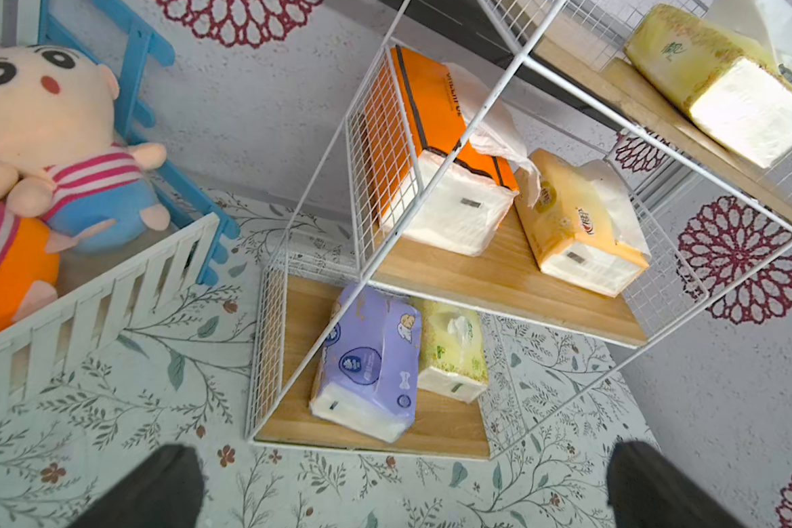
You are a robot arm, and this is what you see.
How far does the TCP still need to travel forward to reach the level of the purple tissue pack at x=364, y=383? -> The purple tissue pack at x=364, y=383 lies ahead of the gripper tips, along the gripper axis, by 26.9 cm.
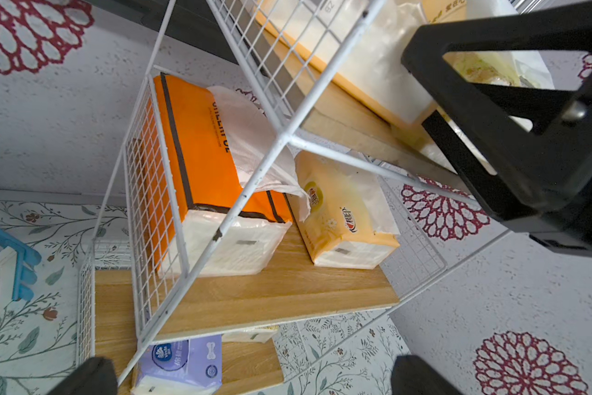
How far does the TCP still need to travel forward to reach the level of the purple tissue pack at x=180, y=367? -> The purple tissue pack at x=180, y=367 lies ahead of the gripper tips, along the gripper axis, by 17.9 cm.
